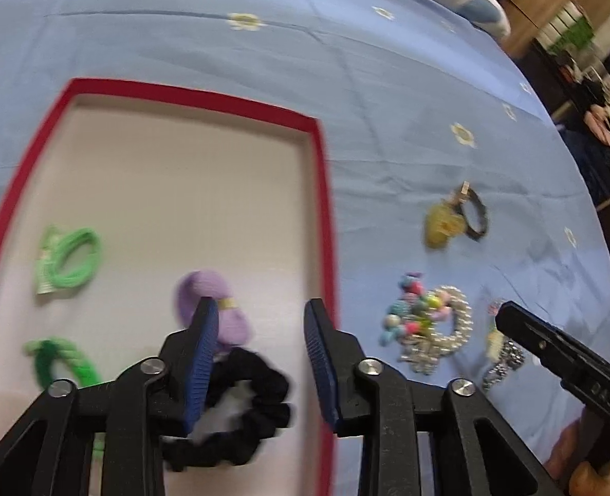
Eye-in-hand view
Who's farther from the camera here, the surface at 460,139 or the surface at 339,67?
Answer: The surface at 460,139.
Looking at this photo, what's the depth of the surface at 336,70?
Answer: 328 mm.
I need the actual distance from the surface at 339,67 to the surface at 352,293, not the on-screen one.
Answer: 267 mm.
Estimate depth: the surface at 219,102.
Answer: 226 mm.
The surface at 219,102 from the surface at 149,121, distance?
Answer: 59 mm.
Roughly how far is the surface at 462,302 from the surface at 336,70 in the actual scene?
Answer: 283 mm.
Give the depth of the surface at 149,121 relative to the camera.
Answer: 214 mm.
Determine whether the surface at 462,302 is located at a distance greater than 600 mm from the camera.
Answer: No.
